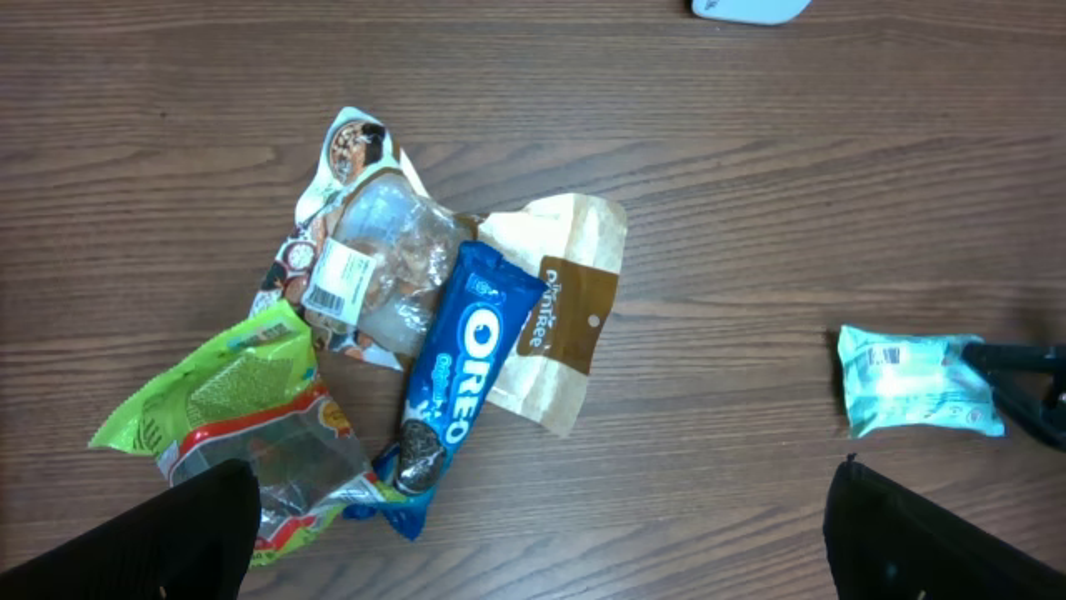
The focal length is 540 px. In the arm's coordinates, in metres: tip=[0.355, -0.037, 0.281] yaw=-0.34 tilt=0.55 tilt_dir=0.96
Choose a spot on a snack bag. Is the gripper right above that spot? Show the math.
Snack bag: pixel (239, 405)
Where the gripper would land: (471, 385)
Offset right in the image ≈ -0.133 m
Offset up in the image ≈ -0.012 m
Image right, in the arm's axes = (cos(yaw), sin(yaw)) = (cos(-0.34), sin(-0.34)) = (0.943, -0.333)
Image up, in the arm's axes = (-sin(yaw), cos(yaw)) = (0.333, 0.943)
Move = offset right × image right + offset up × image up = -0.133 × (0.943, -0.333) + (-0.012) × (0.333, 0.943) = (-0.129, 0.033) m
Target = tip + move = (0.355, -0.037) + (-0.129, 0.033) = (0.226, -0.004) m
Length of the move = √((-0.129)² + 0.033²) = 0.133 m
Lined up (within 0.02 m)? 0.133 ≥ 0.02, so no
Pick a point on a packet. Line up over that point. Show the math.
Packet: pixel (911, 384)
Where the gripper would land: (471, 385)
Offset right in the image ≈ 0.327 m
Offset up in the image ≈ -0.003 m
Image right, in the arm's axes = (cos(yaw), sin(yaw)) = (cos(-0.34), sin(-0.34)) = (0.943, -0.333)
Image up, in the arm's axes = (-sin(yaw), cos(yaw)) = (0.333, 0.943)
Move = offset right × image right + offset up × image up = 0.327 × (0.943, -0.333) + (-0.003) × (0.333, 0.943) = (0.307, -0.112) m
Target = tip + move = (0.355, -0.037) + (0.307, -0.112) = (0.662, -0.149) m
Length of the move = √(0.307² + (-0.112)²) = 0.327 m
Already lined up (within 0.02 m)? 0.327 ≥ 0.02, so no
